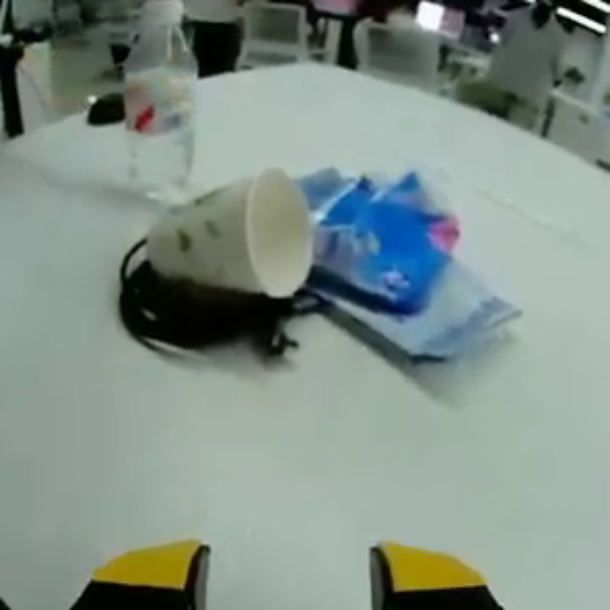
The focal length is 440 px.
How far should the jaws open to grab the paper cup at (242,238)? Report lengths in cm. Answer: 5 centimeters
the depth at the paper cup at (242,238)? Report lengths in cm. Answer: 21 centimeters
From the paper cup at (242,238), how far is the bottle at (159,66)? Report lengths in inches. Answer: 8 inches
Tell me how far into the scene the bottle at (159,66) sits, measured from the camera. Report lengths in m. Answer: 0.28 meters
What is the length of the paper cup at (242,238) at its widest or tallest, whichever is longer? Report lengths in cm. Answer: 10 centimeters
